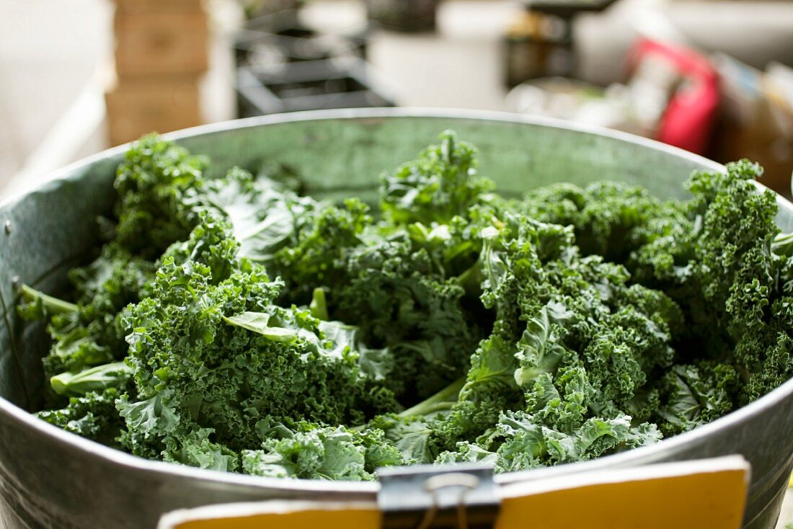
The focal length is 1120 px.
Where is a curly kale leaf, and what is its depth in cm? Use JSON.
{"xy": [435, 184], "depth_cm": 74.5}
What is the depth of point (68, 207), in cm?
75.0
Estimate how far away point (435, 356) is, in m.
0.688
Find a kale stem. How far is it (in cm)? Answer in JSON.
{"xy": [437, 401], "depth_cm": 67.4}
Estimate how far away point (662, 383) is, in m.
0.666
